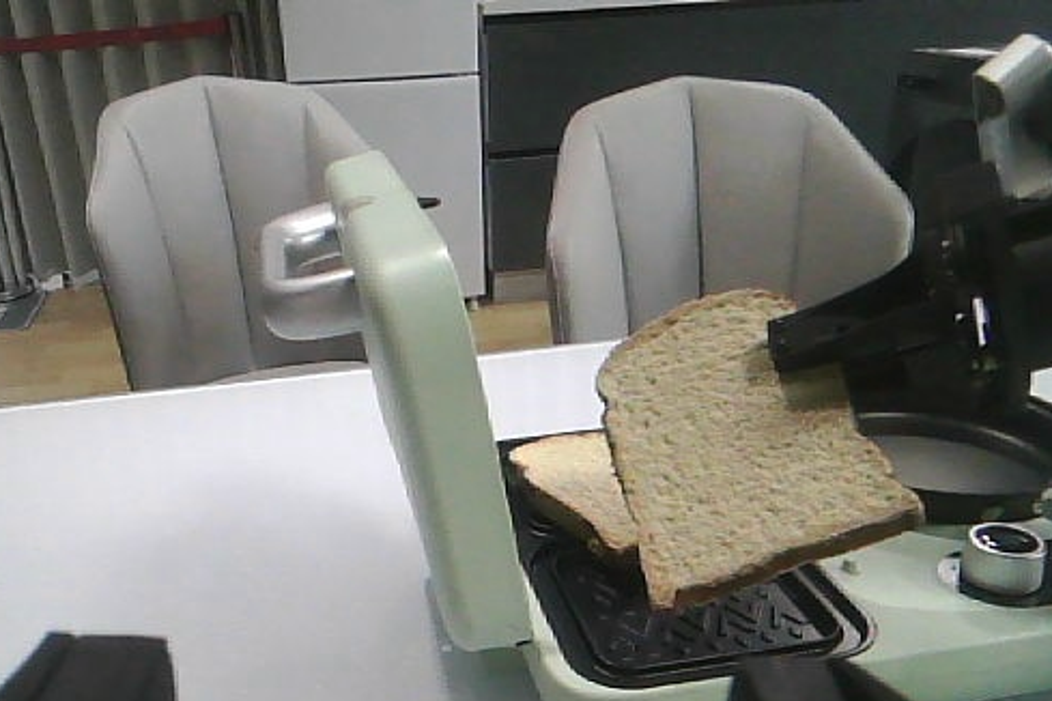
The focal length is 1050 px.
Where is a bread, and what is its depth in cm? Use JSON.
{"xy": [751, 478], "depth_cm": 43.2}
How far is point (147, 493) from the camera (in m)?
0.74
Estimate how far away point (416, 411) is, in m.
0.35
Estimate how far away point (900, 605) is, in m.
0.47
